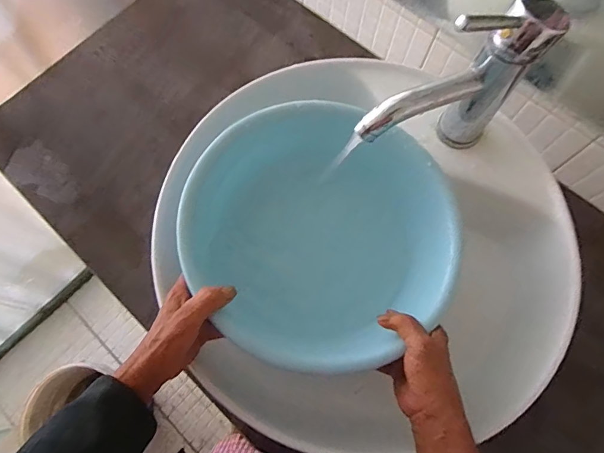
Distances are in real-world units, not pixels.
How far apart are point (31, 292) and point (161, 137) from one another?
2.657 ft

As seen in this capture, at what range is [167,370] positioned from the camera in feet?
1.235

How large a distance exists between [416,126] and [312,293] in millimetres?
238

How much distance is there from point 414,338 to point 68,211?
535 mm

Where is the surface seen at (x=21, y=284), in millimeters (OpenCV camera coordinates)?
(-760, 157, 1102)

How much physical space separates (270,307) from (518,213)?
0.296 meters

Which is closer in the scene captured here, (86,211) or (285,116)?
(285,116)

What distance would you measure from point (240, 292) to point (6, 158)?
19.41 inches

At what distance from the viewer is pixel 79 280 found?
1.304 metres

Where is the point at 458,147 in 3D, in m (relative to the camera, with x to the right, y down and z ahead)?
(0.185, -0.094, 0.525)

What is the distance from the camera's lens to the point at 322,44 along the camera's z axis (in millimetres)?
741

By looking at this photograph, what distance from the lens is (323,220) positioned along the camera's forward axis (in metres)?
0.496

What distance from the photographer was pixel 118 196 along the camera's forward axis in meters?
0.645

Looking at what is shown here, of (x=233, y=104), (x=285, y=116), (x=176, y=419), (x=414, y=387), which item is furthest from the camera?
(x=176, y=419)

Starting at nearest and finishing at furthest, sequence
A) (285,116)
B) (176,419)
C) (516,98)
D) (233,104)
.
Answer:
(285,116)
(233,104)
(516,98)
(176,419)

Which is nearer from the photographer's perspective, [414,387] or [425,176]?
[414,387]

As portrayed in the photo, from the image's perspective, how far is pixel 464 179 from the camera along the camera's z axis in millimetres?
518

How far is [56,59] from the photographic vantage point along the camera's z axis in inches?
28.44

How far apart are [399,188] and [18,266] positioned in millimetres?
997

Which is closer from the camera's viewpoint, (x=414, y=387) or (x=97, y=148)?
(x=414, y=387)

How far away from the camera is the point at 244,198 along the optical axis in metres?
0.475

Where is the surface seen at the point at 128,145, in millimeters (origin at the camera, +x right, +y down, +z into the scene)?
(-279, -130, 664)

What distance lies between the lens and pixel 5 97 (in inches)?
27.31
